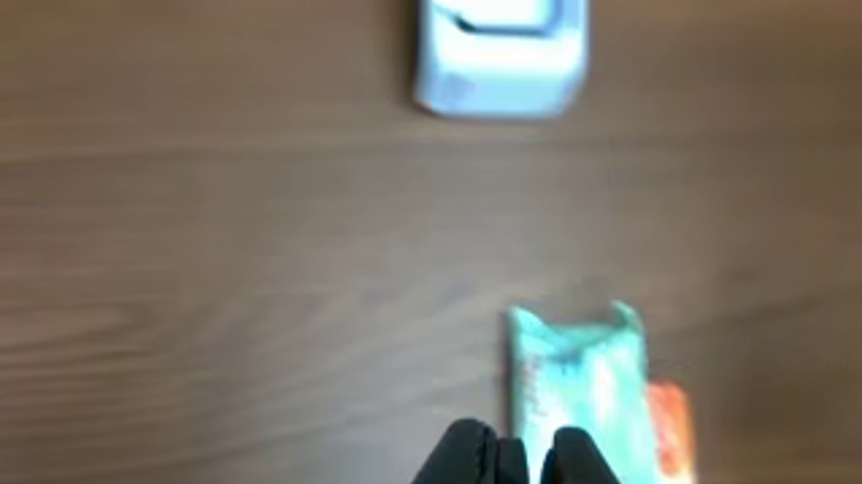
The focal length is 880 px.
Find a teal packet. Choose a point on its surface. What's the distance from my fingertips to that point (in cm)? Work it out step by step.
Where the fingertips would meet: pixel (513, 467), depth: about 9.5 cm
Teal packet: pixel (576, 358), depth: about 48.5 cm
Forward = object depth - fingertip depth = 48.5 - 9.5 = 39.0 cm
Right of the fingertips: about 3.1 cm
Down from the fingertips: about 7.7 cm
Straight-line distance = sqrt(forward^2 + right^2 + down^2) = sqrt(39.0^2 + 3.1^2 + 7.7^2) = 39.9 cm
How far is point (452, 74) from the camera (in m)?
0.502
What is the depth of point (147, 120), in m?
0.500
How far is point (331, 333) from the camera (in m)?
0.490
